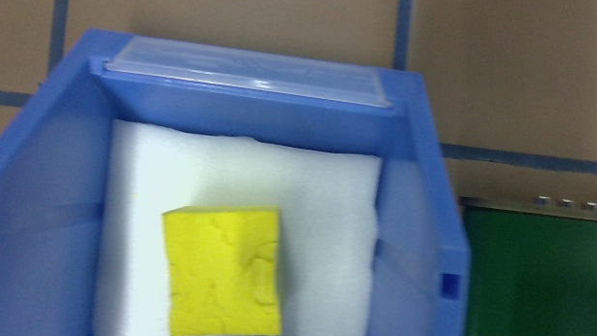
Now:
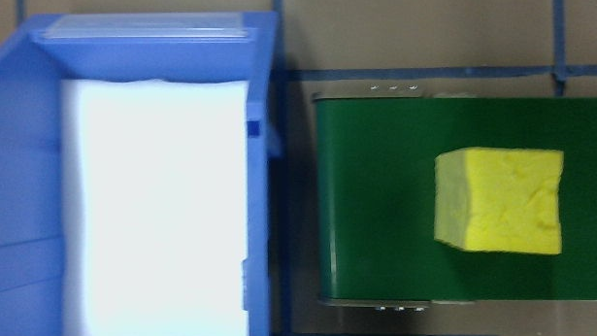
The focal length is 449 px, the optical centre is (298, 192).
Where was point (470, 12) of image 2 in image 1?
out of view
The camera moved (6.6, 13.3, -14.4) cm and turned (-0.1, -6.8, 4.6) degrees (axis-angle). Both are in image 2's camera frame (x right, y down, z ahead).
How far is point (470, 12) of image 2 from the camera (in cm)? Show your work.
In image 1: out of view, so can't triangulate
Estimated depth ≈ 37.9 cm
